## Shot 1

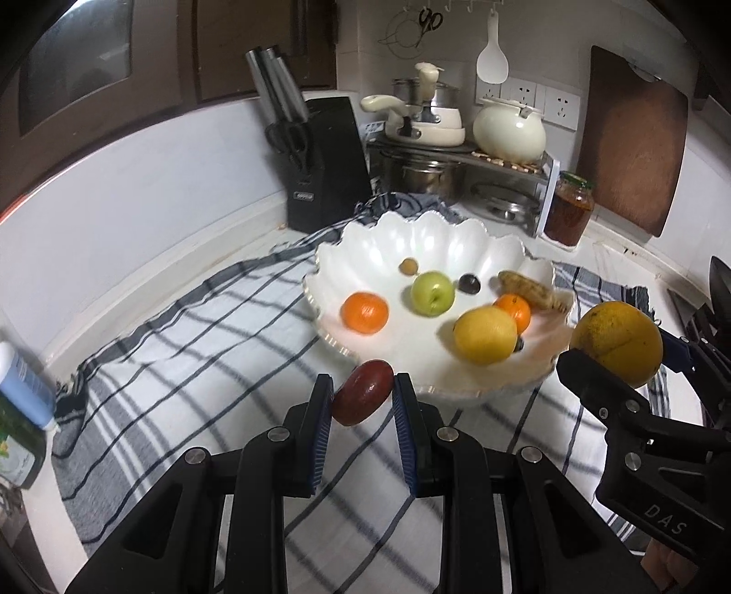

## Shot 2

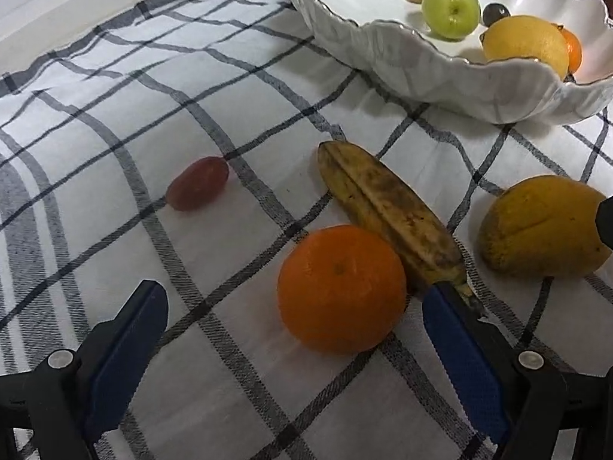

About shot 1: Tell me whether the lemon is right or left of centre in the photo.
right
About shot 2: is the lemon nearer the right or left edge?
right
